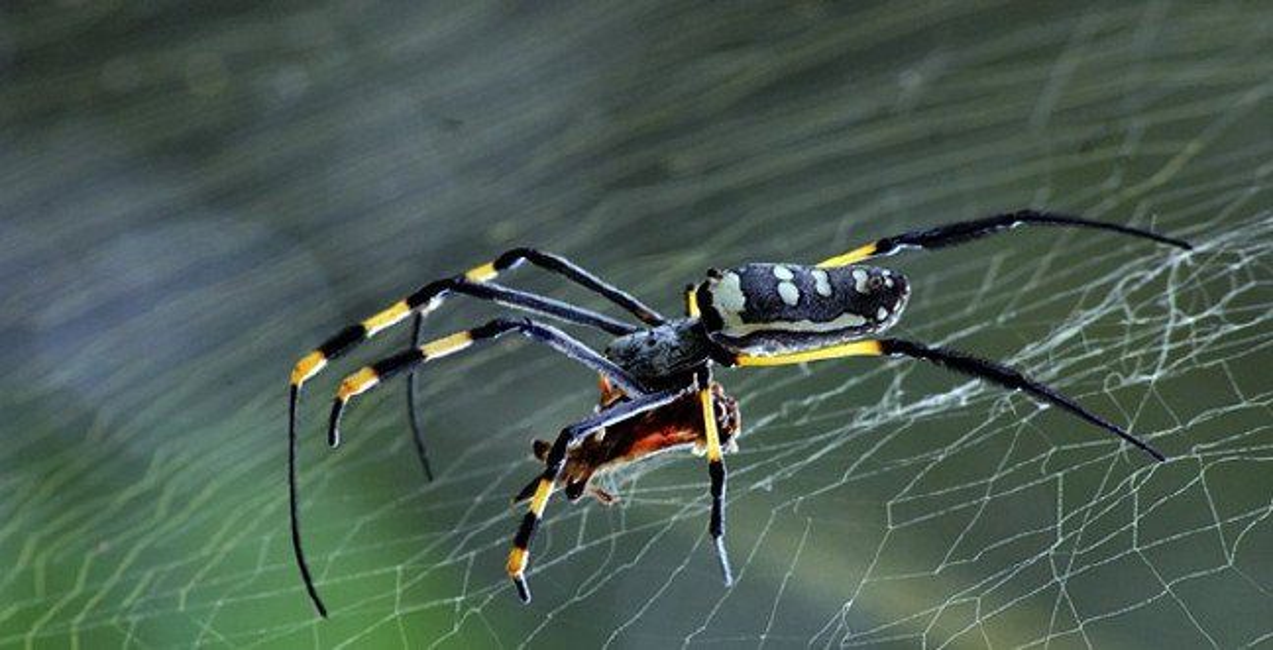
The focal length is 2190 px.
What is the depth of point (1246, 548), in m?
0.238
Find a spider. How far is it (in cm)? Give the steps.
Location: (682, 360)
Edges: (289, 423), (1185, 242)
Size in pixels = sqrt((1185 - 289)^2 + (423 - 242)^2) = 914 px
True size: about 9.5 cm
Distance from the camera = focal length * true size / size in pixels = 2190 * 9.5 / 914 = 22.8 cm
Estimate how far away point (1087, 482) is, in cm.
23.0
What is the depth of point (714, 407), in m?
0.228
